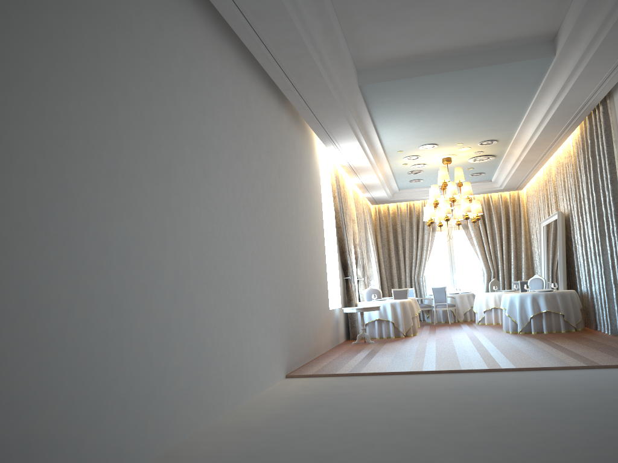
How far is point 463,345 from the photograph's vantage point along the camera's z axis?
967cm

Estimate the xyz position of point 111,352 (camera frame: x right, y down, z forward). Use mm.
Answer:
(-1319, 814, 3581)

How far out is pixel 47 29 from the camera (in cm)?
324

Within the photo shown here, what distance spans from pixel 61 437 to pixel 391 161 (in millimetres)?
11456

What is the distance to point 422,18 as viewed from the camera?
22.8ft

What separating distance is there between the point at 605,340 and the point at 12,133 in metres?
9.40

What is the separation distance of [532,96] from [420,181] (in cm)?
692

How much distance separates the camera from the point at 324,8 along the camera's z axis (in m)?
6.02

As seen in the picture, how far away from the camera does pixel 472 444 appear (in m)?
3.78

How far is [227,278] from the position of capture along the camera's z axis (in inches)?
224

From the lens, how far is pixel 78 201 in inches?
133

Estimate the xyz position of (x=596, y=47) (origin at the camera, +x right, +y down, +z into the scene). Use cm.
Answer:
(379, -242, 705)

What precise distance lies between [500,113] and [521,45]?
2477 millimetres

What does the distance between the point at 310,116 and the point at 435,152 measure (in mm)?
5001

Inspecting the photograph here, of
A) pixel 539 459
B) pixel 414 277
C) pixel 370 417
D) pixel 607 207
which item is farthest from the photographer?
pixel 414 277

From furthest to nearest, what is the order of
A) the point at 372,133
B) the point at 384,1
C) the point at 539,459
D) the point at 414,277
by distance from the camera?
the point at 414,277, the point at 372,133, the point at 384,1, the point at 539,459

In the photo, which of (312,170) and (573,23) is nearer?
(573,23)

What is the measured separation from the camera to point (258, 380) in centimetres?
633

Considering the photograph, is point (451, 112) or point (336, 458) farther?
point (451, 112)

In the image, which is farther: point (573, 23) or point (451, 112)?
point (451, 112)

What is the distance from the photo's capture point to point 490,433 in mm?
4022

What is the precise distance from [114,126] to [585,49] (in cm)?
633

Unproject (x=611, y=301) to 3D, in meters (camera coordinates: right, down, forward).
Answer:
(5.58, 1.30, 9.86)
